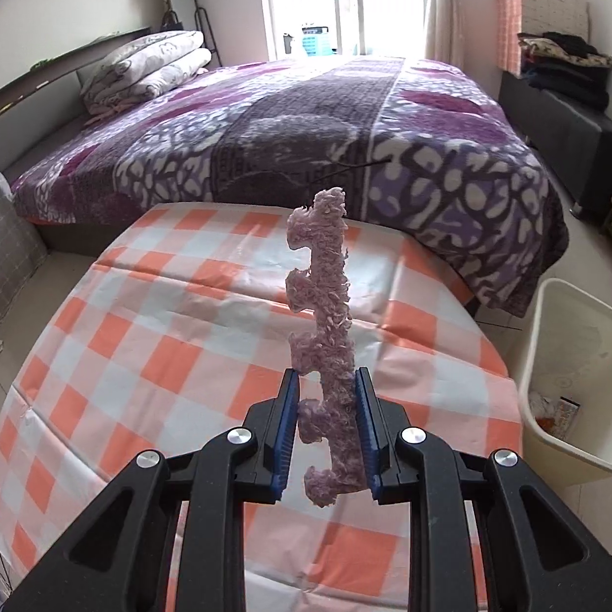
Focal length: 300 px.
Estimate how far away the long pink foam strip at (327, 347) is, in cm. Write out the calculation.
Real size: about 2.7 cm
Opposite edges: (290, 350), (353, 345)
Size in pixels = sqrt((353 - 290)^2 + (350 - 345)^2) = 63 px
Depth = focal length * real size / size in pixels = 300 * 2.7 / 63 = 12.9 cm
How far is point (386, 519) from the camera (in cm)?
18.3
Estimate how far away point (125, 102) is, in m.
1.05
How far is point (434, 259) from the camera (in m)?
0.43
